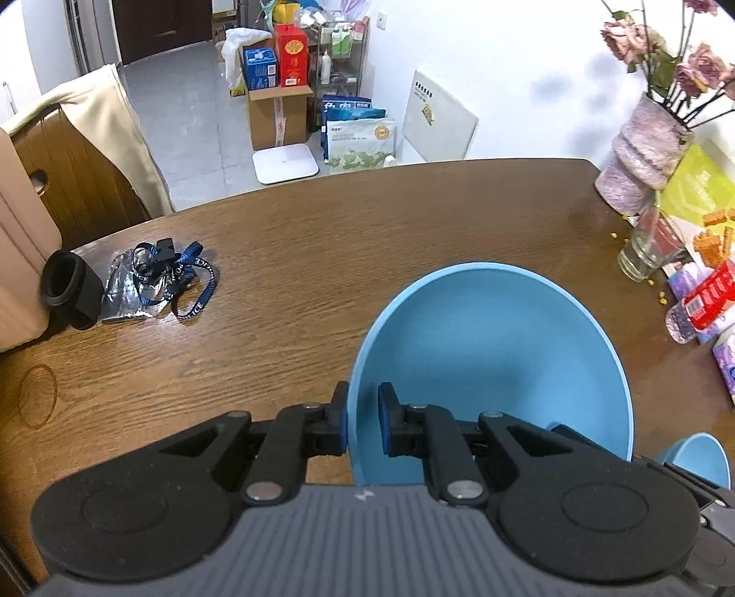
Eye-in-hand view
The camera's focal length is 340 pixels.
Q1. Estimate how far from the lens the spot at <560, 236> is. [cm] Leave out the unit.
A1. 45.3

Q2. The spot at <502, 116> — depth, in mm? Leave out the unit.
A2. 854

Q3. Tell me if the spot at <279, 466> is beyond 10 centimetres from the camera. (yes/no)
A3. no

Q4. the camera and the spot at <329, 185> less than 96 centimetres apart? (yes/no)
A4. yes

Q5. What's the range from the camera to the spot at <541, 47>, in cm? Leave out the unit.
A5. 61.1

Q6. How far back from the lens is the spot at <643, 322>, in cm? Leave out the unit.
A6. 39.2

